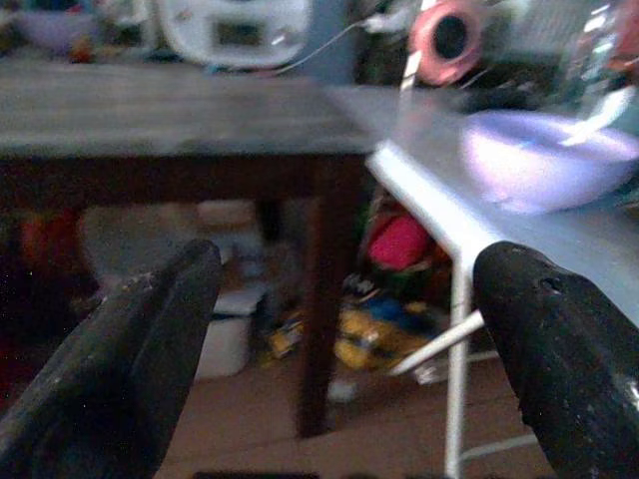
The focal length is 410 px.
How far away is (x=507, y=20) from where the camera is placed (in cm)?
83.2

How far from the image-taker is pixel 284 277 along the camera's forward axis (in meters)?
0.996

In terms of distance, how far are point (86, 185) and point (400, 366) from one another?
705 millimetres

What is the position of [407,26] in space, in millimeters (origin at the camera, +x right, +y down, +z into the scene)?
(175, -441, 842)

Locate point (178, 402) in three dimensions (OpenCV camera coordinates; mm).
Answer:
(-27, 31, 76)

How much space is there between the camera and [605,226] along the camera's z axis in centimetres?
35.2

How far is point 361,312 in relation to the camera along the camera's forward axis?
37.36 inches

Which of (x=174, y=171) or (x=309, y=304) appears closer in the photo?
(x=174, y=171)

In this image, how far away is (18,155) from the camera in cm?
41.2

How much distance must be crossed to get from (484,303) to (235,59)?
0.789 metres

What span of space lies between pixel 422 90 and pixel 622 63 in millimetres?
423

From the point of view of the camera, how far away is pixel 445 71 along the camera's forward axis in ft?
2.640

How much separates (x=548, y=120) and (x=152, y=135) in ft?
1.395

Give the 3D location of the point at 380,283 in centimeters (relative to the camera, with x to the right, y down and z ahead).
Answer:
(14.2, 11.2, 101.3)

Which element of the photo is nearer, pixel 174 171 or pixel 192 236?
pixel 174 171

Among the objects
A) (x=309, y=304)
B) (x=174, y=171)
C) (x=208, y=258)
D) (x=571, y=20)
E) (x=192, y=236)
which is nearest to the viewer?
(x=208, y=258)

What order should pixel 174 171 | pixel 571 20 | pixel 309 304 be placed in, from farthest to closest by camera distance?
pixel 571 20
pixel 309 304
pixel 174 171

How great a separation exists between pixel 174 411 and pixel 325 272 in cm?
56.1

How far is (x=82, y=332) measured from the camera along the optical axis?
0.207ft

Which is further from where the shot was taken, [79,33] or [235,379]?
[235,379]

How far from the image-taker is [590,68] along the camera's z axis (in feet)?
2.617

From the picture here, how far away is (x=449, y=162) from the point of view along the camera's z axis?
46.6cm

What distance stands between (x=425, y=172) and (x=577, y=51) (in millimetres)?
588
